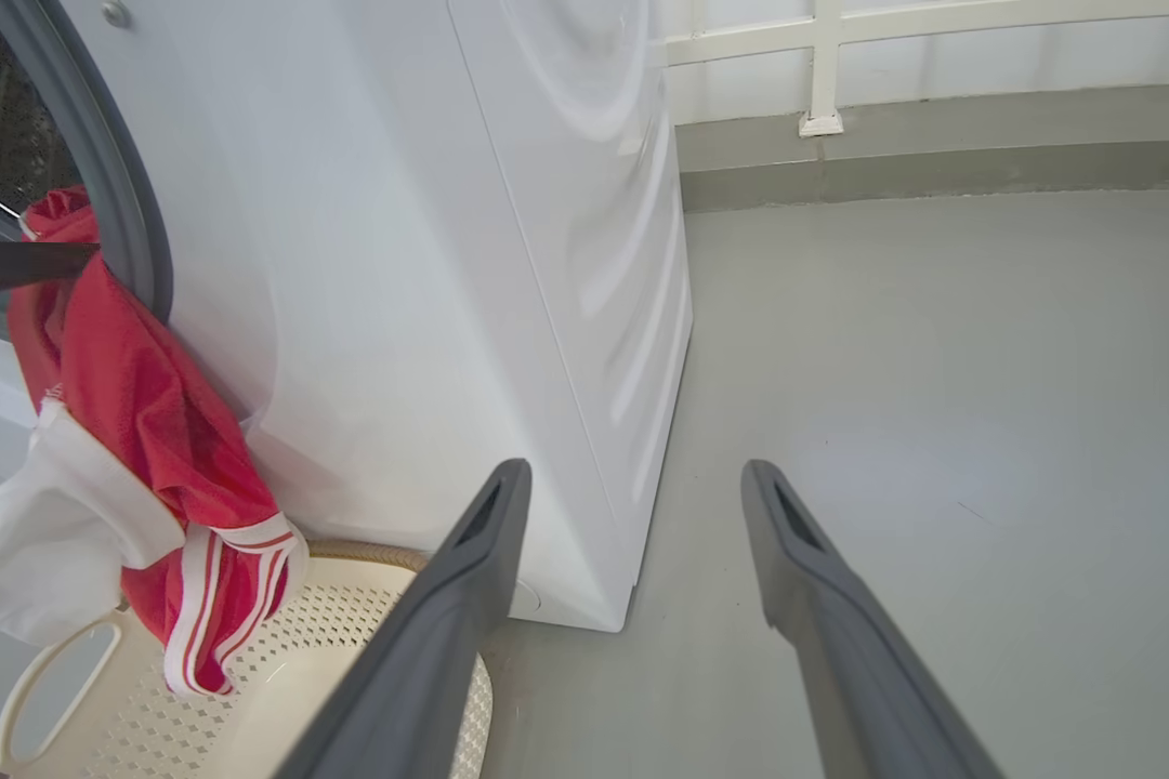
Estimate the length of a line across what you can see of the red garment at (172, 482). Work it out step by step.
Actual size ≈ 22.5 cm
Opposite edges: (73, 280), (248, 638)
Size in the image = √((248 − 73)² + (638 − 280)²) = 398 px
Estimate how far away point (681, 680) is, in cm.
41.9
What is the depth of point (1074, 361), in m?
0.571
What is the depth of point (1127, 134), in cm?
75.6
